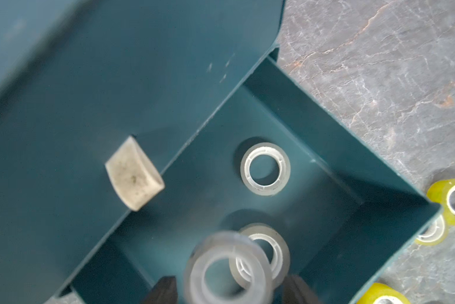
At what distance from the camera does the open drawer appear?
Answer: 12.9 centimetres
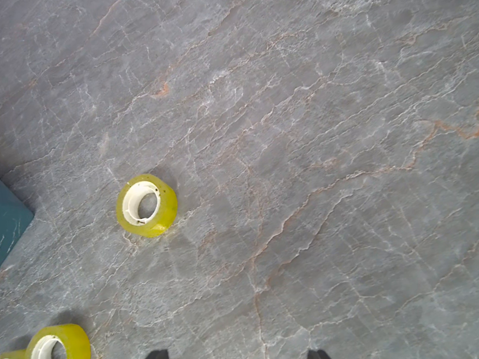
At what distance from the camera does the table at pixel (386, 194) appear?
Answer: 19.0 centimetres
